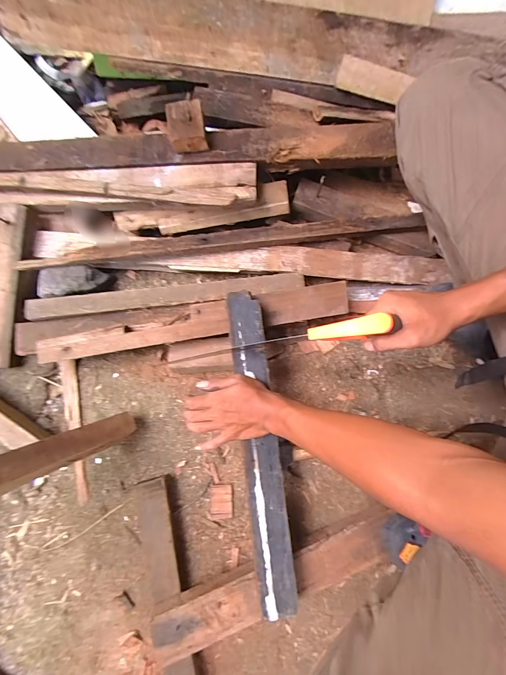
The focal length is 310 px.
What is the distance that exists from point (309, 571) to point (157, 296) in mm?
540

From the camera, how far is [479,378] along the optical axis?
443 mm

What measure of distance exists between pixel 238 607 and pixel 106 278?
0.618m

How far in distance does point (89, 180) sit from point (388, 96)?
1.927 feet

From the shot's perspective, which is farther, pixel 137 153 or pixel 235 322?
pixel 137 153

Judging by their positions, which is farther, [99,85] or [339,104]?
[99,85]

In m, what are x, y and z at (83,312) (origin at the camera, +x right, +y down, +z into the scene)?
(-0.322, -0.047, 0.584)

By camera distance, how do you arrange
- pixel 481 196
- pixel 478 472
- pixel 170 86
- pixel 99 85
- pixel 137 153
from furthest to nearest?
pixel 99 85
pixel 170 86
pixel 137 153
pixel 481 196
pixel 478 472

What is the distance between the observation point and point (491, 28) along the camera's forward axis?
0.550 m

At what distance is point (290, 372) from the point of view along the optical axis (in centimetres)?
61.2

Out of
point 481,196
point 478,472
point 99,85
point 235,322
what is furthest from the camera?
point 99,85

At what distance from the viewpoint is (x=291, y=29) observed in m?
0.553

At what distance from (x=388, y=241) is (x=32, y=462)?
71.5 cm

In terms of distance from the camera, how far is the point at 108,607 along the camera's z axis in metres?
0.522

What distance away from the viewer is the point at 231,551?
1.769 ft

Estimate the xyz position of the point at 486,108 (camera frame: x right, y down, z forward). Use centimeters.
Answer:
(26.5, -25.9, 34.8)

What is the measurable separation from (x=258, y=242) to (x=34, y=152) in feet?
1.518

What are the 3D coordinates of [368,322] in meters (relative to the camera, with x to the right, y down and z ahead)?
(0.132, -0.017, 0.352)

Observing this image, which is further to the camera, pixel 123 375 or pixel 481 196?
pixel 123 375

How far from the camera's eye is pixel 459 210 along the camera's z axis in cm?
38.2

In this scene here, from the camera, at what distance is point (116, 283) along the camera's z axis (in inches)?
26.00

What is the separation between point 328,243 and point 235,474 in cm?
48.2

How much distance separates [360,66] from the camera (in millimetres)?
573
